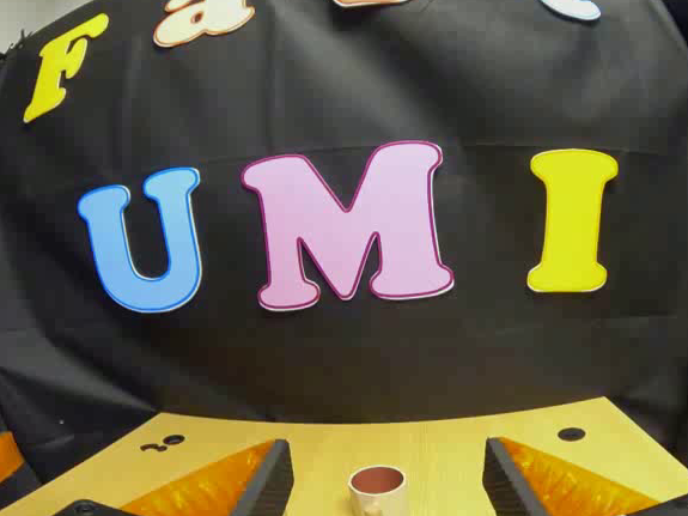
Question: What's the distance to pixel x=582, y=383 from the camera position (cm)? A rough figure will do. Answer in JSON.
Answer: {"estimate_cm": 68}

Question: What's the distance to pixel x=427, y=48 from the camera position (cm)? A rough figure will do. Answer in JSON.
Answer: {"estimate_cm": 64}

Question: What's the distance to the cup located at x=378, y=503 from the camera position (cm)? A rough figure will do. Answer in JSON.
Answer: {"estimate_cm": 39}

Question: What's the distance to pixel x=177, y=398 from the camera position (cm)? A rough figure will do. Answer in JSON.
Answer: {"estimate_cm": 85}

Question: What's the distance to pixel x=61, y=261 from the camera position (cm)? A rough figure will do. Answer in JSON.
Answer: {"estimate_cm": 76}

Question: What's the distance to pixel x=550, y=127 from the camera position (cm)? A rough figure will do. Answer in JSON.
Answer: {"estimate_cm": 62}

